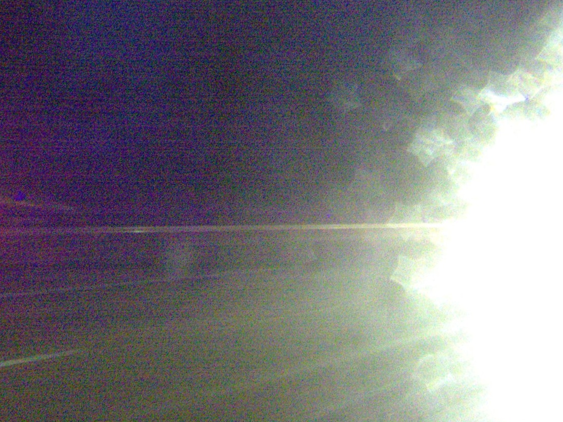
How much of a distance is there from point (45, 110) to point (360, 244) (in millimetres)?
32616

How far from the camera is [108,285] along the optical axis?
9.02 meters

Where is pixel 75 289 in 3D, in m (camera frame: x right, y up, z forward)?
(-3.57, -1.31, 8.47)

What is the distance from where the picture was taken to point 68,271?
34.8 ft

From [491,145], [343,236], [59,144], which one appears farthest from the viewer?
[491,145]

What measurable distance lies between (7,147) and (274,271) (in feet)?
129

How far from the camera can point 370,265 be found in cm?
1284

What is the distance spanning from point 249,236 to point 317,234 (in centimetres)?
545

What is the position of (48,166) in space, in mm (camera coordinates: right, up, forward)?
(-19531, 3600, 40815)

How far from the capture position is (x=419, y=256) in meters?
15.4

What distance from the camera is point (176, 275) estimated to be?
10.4 metres

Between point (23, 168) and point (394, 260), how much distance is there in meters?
37.6

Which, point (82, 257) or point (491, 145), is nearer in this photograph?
point (82, 257)

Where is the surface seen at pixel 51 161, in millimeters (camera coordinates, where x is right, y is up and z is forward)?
(-19514, 4046, 41333)

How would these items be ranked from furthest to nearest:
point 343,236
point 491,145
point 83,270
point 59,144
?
point 491,145, point 59,144, point 343,236, point 83,270

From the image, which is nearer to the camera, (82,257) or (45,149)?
(82,257)

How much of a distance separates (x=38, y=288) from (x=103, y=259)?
15.5 feet

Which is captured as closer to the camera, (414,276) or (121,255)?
(414,276)

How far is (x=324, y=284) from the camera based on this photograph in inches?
385

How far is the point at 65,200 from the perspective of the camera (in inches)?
1652

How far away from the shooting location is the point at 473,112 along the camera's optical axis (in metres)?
72.7

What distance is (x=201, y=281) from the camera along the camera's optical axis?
9484 mm

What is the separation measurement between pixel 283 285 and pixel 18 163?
131 ft
